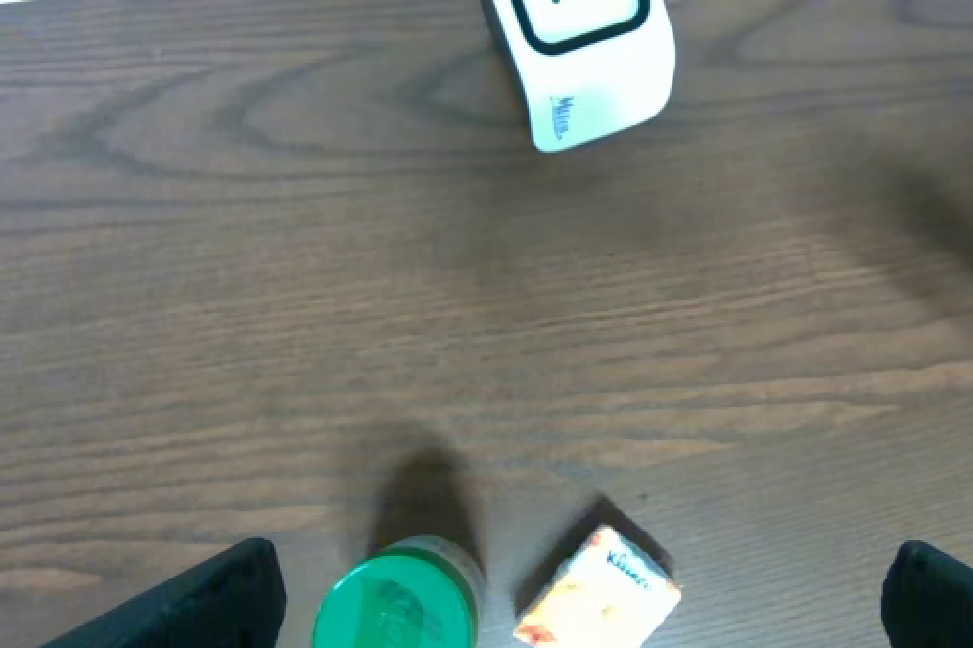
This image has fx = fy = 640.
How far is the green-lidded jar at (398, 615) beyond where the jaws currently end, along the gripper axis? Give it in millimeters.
113 millimeters.

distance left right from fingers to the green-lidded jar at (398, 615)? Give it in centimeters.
Left: 7.3 centimeters.

